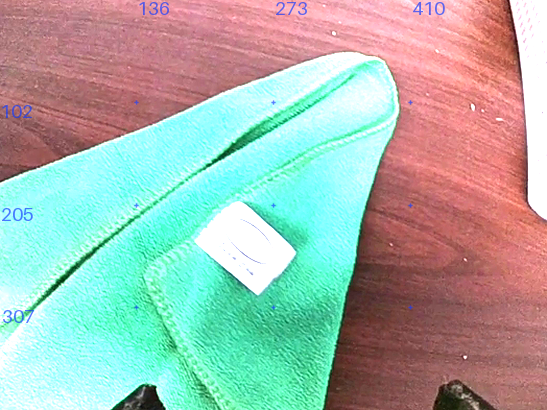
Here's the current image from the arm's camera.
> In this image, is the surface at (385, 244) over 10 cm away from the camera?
yep
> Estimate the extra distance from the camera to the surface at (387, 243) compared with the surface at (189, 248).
3.7 cm
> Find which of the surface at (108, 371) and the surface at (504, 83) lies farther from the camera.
the surface at (504, 83)
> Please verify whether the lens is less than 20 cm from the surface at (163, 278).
yep
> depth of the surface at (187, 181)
15.2 cm
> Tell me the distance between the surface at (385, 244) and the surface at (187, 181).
10.3 cm
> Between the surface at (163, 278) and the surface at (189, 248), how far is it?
1.6 cm
